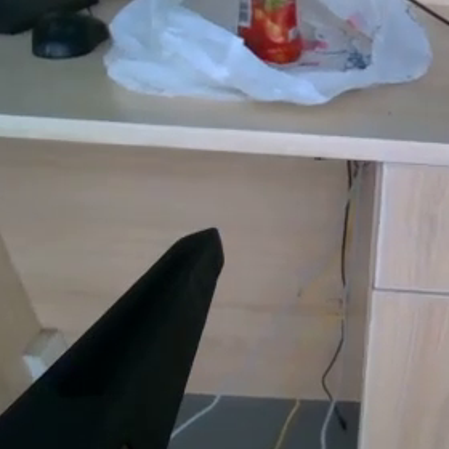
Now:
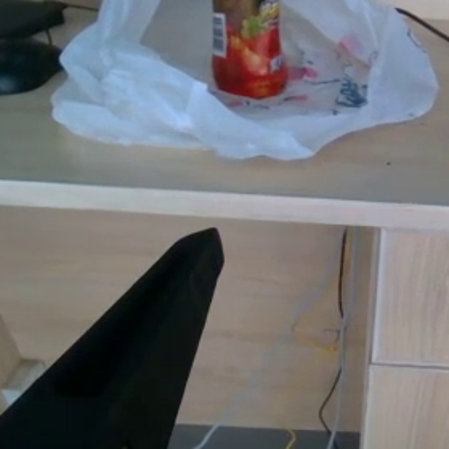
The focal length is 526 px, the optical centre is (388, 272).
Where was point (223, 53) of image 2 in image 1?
[248, 24]
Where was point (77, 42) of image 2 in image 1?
[126, 12]
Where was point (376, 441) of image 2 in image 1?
[376, 367]
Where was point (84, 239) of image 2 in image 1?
[104, 211]
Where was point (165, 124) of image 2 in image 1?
[206, 75]
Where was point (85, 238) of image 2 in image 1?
[105, 209]
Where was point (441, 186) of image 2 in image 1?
[434, 130]
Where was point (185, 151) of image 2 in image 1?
[219, 101]
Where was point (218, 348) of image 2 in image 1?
[227, 317]
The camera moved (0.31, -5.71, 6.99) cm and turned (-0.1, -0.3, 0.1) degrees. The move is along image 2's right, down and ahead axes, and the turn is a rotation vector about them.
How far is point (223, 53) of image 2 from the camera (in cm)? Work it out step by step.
Match in image 1: (248, 24)
Lens distortion: small
Corrected for the turn = (248, 24) rotated by (0.1, 0.3, -0.1) degrees = (250, 23)
Shift in y = 23 - 53 = -30 px
Pixels from centre = 23 - 272 = -249 px
Depth = (focal length × move down - pixels from centre × move ahead) / shift = (526 × (-5.71) - (-249) × 6.99) / (-30) = (-3003.46 - (-1740.51)) / (-30) = -1262.95 / (-30) = 42.1 cm
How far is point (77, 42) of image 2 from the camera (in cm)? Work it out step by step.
Match in image 1: (126, 12)
Lens distortion: too large to triangulate
Depth ≈ 40.3 cm
